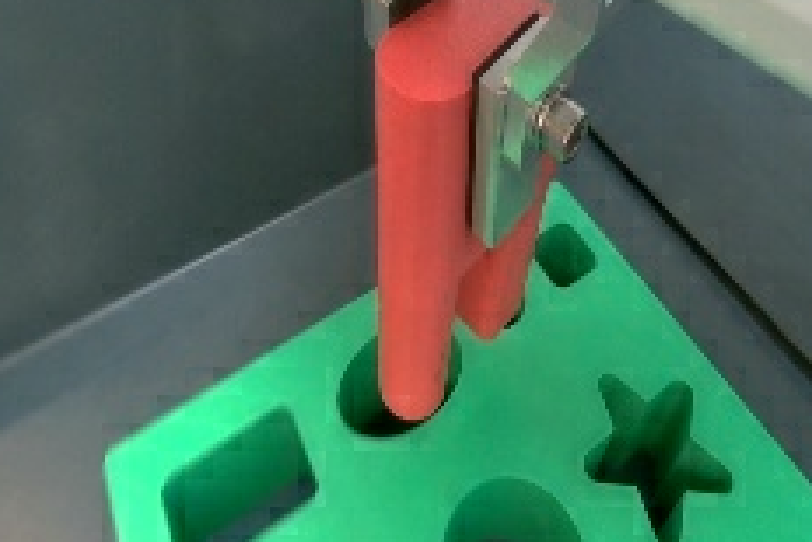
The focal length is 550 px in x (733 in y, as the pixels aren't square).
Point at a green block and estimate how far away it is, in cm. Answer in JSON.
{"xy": [673, 533], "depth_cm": 20.7}
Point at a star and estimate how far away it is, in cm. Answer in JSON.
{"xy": [649, 449], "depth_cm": 25.4}
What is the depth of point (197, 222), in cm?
31.8
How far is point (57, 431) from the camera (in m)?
0.271
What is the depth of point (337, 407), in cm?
22.4
